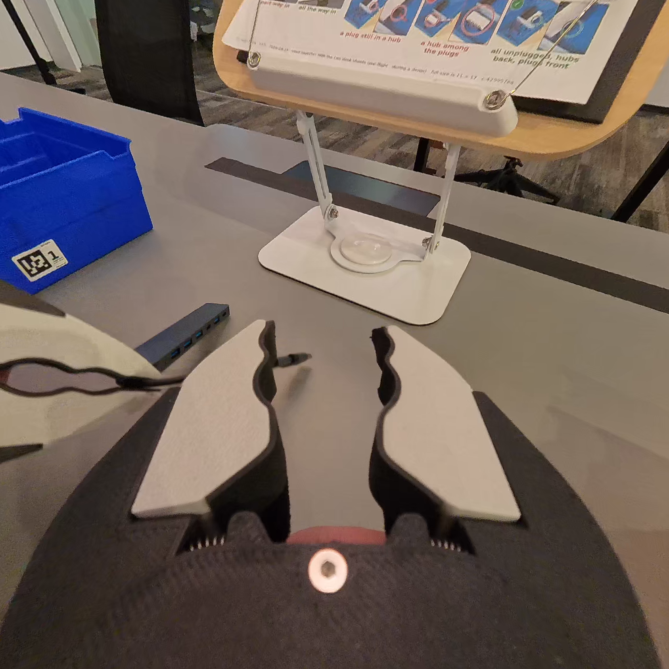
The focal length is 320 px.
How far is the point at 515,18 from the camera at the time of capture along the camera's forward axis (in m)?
0.220

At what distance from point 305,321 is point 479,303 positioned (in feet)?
0.614

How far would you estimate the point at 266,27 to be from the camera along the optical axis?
0.913ft

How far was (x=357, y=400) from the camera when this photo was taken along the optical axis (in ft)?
0.866

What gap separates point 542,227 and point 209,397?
515mm

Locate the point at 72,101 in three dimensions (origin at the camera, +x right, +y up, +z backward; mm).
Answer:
(-653, 578, -815)

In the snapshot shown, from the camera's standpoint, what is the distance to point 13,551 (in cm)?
18.4

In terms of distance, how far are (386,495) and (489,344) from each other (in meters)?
0.275

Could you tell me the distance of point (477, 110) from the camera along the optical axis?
0.211m

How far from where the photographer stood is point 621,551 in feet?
0.645

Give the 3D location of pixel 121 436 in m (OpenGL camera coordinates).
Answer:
(-0.163, -0.078, -0.236)

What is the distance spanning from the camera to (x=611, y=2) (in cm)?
20.3

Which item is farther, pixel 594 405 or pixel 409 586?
pixel 594 405

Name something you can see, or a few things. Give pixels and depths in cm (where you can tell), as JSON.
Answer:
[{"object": "usb cable", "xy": [294, 358]}, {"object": "grey worktop", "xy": [543, 363], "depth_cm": 29.6}, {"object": "blue bin", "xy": [48, 202], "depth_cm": 31.0}, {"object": "white stand", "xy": [366, 276], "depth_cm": 36.8}]

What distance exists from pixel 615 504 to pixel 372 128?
124.10 inches

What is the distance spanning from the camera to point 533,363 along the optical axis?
0.295 m

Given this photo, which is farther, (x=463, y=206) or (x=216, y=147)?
(x=216, y=147)

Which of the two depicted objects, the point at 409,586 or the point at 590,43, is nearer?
the point at 409,586
